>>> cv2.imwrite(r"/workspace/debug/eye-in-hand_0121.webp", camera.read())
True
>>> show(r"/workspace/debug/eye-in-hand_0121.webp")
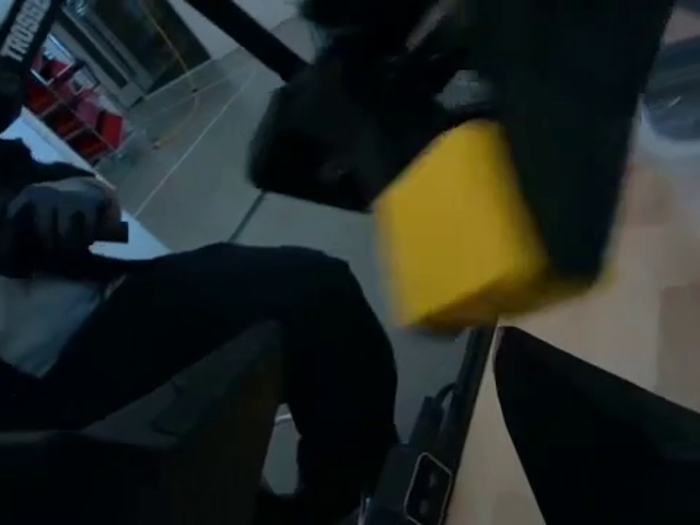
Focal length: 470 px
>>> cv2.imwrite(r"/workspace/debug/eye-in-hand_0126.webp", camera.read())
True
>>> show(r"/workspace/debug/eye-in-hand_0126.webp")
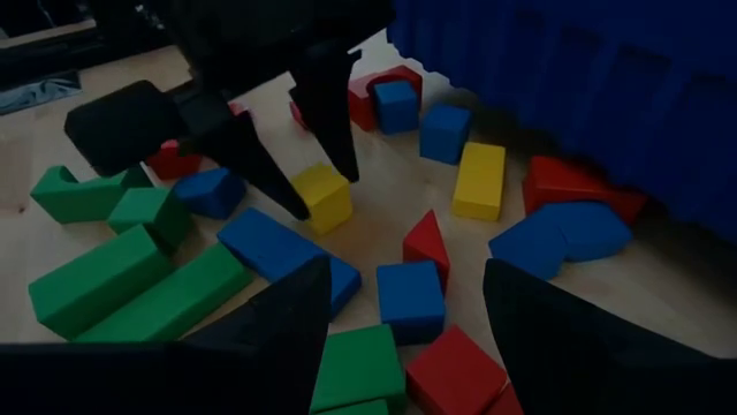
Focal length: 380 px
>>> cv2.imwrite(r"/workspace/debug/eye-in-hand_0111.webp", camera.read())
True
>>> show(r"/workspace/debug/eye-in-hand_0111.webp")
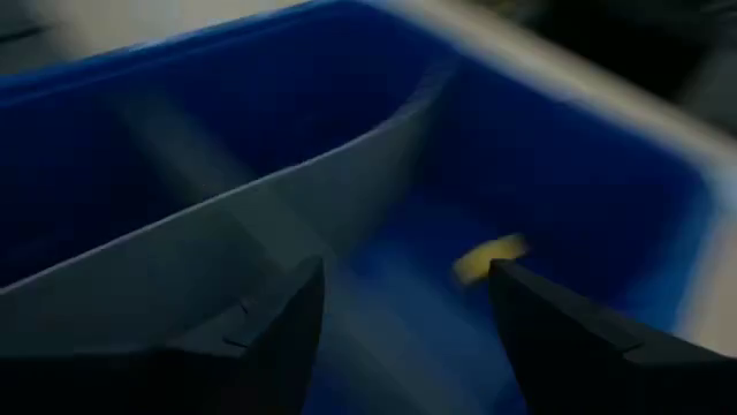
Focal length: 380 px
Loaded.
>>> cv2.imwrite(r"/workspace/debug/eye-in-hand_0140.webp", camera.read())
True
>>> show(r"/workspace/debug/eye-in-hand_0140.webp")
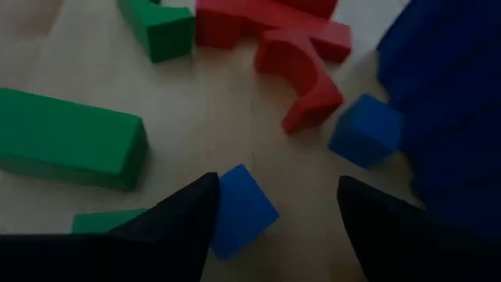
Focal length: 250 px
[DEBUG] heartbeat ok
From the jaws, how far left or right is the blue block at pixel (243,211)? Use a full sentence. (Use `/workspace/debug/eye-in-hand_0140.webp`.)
Measured sideways from the fingers, the position of the blue block at pixel (243,211) is 1.4 centimeters left.
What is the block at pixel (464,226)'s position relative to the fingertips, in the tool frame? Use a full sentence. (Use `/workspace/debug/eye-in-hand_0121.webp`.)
Reaching the block at pixel (464,226) means the fingers travel 1.3 centimeters right, 3.1 centimeters up and 0.8 centimeters back.
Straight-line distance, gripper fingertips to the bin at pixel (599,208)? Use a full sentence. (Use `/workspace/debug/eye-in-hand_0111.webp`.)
Measured at the fingertips, my distance to the bin at pixel (599,208) is 31.2 centimeters.
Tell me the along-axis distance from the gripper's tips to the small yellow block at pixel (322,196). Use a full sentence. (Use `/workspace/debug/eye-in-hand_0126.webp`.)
Measured along the approach axis, the fingertips are short of the small yellow block at pixel (322,196) by 11.8 centimeters.
